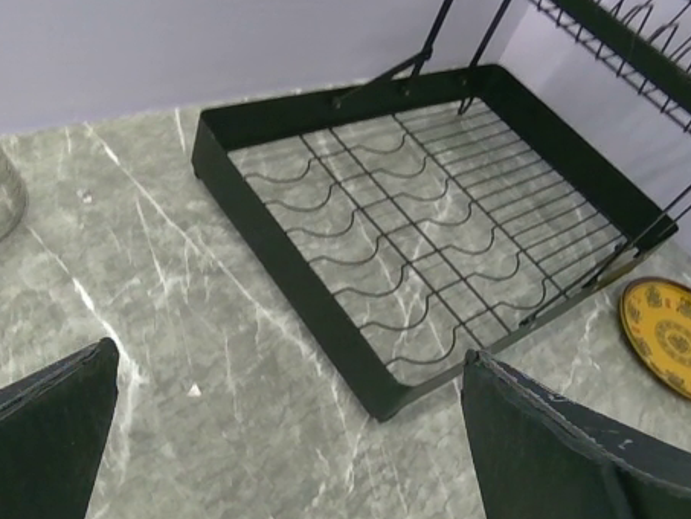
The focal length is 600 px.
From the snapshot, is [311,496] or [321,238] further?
[321,238]

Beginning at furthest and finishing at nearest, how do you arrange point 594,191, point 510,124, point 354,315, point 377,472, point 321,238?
point 510,124 → point 594,191 → point 321,238 → point 354,315 → point 377,472

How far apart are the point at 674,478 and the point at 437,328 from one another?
0.435 metres

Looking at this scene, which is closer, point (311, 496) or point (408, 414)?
point (311, 496)

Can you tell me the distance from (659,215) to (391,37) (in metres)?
0.358

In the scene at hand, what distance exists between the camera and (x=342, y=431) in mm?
429

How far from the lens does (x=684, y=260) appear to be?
2.346 feet

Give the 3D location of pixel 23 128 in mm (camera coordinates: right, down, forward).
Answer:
(-283, -115, 512)

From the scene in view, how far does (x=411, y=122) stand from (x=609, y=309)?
11.24 inches

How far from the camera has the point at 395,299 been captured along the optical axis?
50.9 centimetres

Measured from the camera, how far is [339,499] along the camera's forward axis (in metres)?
0.395

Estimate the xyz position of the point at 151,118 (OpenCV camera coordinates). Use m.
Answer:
(-0.189, -0.137, 0.577)

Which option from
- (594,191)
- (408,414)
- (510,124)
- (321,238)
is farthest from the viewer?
(510,124)

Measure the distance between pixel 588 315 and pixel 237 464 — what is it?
382 mm

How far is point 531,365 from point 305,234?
22.9 centimetres

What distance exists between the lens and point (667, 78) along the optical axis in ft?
1.292

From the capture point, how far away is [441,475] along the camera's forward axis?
1.418 feet

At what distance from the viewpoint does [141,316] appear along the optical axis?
435 millimetres

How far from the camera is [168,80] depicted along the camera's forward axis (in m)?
0.573

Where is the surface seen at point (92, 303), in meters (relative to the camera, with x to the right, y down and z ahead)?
(-0.187, 0.032, 0.429)

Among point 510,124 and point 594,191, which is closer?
point 594,191

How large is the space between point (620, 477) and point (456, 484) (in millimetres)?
385

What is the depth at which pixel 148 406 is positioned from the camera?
0.393 m
